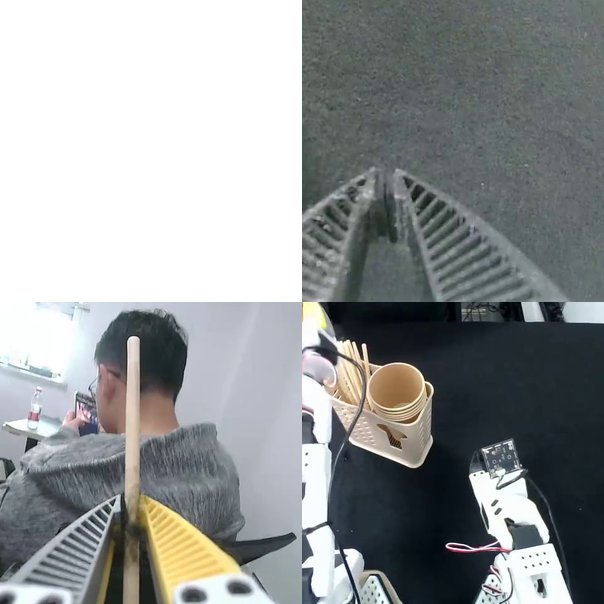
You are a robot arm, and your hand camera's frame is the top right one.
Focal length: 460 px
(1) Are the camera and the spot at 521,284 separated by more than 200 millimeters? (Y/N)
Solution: N
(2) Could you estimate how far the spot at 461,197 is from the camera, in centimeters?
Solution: I'd say 20.5 centimeters.
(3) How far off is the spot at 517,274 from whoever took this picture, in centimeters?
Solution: It's roughly 9.7 centimeters from the lens.
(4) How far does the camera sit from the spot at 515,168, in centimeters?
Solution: It's 21.8 centimeters away.
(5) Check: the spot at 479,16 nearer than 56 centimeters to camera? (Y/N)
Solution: Y
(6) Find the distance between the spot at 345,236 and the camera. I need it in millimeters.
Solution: 108 millimeters or so.
